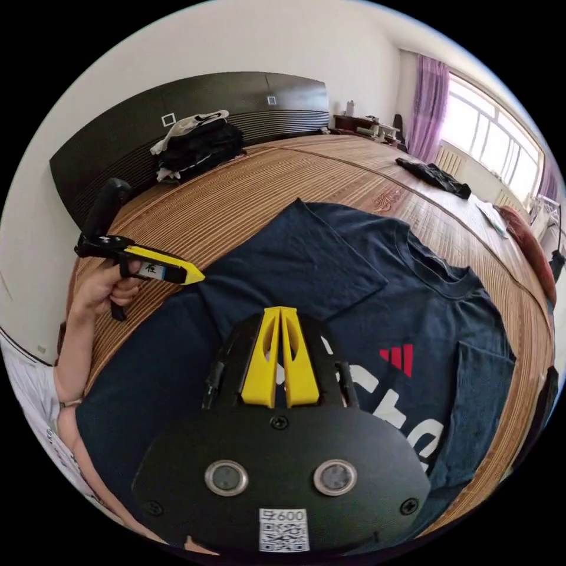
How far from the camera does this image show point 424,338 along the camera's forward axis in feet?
0.584

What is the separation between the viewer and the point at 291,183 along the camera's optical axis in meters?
0.416

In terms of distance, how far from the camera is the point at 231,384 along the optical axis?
0.061 m

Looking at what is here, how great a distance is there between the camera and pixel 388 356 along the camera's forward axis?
176 millimetres

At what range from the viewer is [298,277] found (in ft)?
0.803

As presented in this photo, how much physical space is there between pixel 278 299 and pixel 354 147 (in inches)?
42.87

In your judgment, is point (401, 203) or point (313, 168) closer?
point (401, 203)

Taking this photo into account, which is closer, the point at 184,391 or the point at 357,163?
the point at 184,391

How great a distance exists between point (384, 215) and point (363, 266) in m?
0.192

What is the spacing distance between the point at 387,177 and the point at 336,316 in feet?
1.888

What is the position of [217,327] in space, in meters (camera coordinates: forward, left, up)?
(0.212, 0.084, -0.051)

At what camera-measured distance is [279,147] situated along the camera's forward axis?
0.674 metres

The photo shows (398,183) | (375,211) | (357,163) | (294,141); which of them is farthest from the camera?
(294,141)

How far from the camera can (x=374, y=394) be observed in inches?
6.15

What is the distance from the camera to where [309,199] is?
36.5cm

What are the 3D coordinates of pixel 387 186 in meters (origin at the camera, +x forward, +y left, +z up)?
(0.401, -0.337, 0.326)

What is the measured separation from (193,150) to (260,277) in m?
0.600

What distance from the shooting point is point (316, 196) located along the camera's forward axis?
371mm

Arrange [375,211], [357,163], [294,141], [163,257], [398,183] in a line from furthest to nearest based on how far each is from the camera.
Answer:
[294,141], [357,163], [398,183], [375,211], [163,257]

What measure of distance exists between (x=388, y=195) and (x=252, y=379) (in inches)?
21.23

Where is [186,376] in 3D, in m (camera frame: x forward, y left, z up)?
(0.178, 0.122, -0.112)

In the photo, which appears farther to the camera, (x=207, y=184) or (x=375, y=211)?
(x=207, y=184)

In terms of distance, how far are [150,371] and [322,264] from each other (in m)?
0.309
